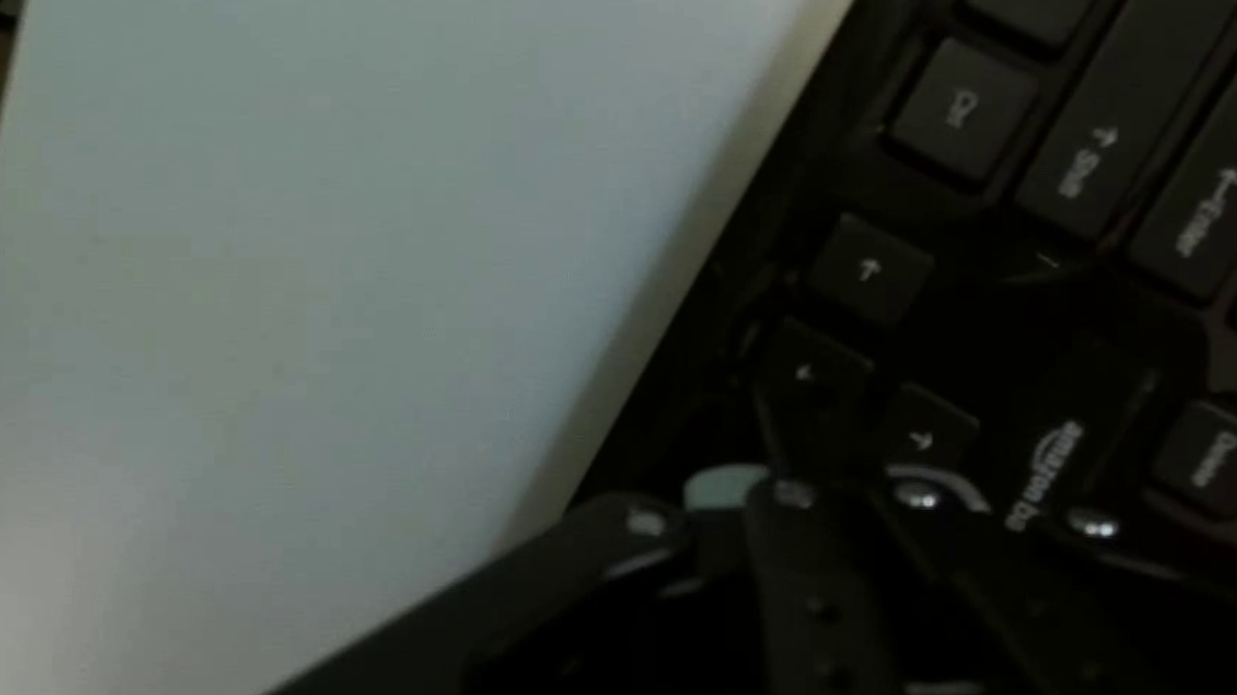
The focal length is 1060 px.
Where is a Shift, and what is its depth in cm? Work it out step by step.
Pixel: (1134, 91)
Edge pixels: (1091, 64), (1173, 112)
Size in pixels = √((1173 - 1091)² + (112 - 64)²) = 95 px
Real size ≈ 1.4 cm
Depth = focal length × real size / size in pixels = 1060 × 1.4 / 95 = 15.6 cm
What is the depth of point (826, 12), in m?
0.18
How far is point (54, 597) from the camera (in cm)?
20.8
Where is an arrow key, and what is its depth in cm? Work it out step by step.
Pixel: (869, 270)
Edge pixels: (824, 244), (915, 299)
Size in pixels = √((915 - 824)² + (299 - 244)²) = 106 px
Real size ≈ 1.7 cm
Depth = focal length × real size / size in pixels = 1060 × 1.7 / 106 = 17.0 cm
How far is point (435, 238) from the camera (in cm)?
19.6
